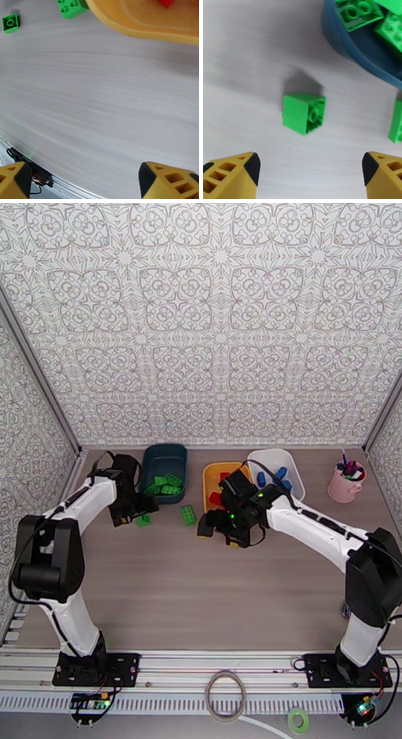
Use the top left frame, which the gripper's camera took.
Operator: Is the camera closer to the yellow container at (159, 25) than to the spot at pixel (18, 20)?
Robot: Yep
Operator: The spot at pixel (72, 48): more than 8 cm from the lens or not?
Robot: Yep
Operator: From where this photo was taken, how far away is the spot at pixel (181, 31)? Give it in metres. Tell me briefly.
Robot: Looking through the camera, the spot at pixel (181, 31) is about 0.125 m away.
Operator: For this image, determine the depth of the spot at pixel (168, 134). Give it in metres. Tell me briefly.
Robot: Measured from the camera, the spot at pixel (168, 134) is 0.177 m away.
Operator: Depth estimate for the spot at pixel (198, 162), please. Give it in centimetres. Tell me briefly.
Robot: From the lens, the spot at pixel (198, 162) is about 16.4 cm away.
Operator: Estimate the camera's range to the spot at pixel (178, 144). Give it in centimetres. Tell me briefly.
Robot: In camera coordinates, the spot at pixel (178, 144) has a depth of 17.3 cm.
